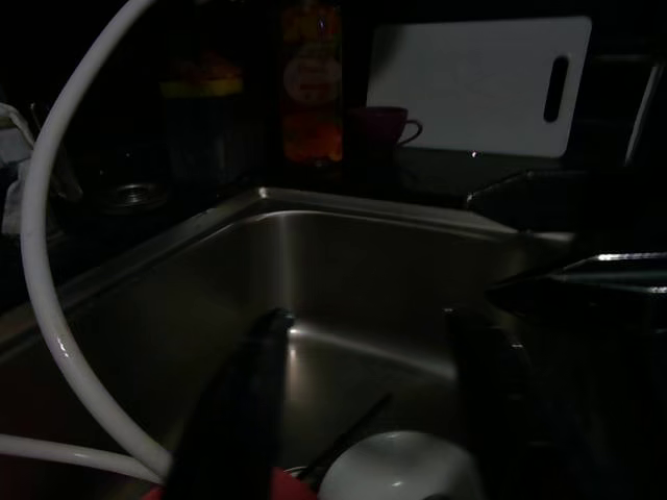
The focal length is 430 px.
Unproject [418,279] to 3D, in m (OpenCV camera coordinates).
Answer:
(0.091, 0.034, 0.478)

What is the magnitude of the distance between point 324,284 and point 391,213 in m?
0.119

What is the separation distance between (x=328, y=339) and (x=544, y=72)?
0.466 metres

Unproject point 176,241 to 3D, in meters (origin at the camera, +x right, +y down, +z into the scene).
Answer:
(-0.151, -0.008, 0.402)

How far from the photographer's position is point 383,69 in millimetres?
661

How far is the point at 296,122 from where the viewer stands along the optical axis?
1.791ft

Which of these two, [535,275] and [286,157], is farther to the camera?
[286,157]

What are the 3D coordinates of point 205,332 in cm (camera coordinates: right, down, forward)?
(-13.4, 8.5, 43.4)

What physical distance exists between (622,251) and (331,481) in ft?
1.043

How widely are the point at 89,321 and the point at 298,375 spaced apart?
24.8 centimetres

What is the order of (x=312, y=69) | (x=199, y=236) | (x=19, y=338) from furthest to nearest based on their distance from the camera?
(x=312, y=69), (x=199, y=236), (x=19, y=338)

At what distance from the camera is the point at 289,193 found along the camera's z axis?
52.5cm

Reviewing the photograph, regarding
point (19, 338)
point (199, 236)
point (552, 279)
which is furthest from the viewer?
point (199, 236)

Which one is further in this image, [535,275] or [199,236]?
[199,236]

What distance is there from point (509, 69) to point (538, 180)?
504mm

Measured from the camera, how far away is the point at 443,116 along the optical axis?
2.107 feet

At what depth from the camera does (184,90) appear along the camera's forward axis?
17.94 inches

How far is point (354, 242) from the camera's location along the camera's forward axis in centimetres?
49.2

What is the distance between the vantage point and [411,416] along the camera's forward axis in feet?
1.482

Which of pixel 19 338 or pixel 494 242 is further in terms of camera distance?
pixel 494 242

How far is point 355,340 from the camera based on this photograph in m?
0.525

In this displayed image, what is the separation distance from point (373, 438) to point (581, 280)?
32.0 cm

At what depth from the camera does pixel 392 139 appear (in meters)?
0.602
